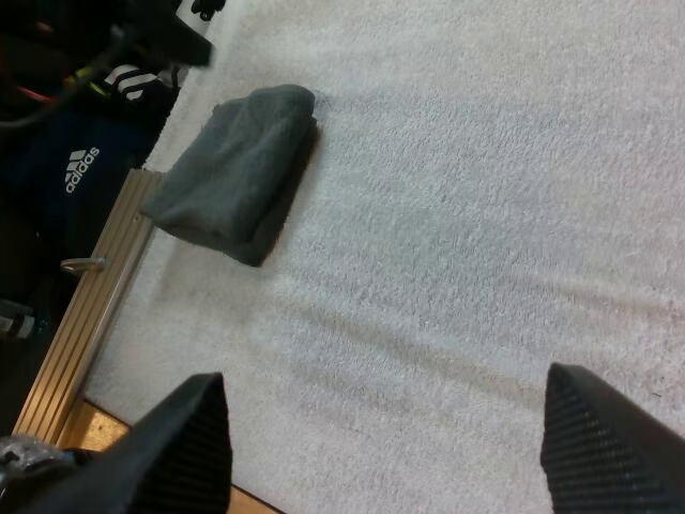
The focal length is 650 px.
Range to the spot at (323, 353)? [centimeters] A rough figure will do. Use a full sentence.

From the lens, the spot at (323, 353) is about 49 cm away.

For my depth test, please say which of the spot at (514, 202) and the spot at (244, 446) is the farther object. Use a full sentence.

Out of the spot at (514, 202) and the spot at (244, 446), the one further from the camera is the spot at (244, 446).

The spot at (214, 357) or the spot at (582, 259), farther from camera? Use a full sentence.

As for the spot at (214, 357) and the spot at (582, 259), the farther away is the spot at (214, 357).

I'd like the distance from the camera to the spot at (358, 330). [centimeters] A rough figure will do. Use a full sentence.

Along the camera's viewing axis, the spot at (358, 330) is 48 cm out.

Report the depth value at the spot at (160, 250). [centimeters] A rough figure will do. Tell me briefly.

The depth of the spot at (160, 250) is 68 cm.

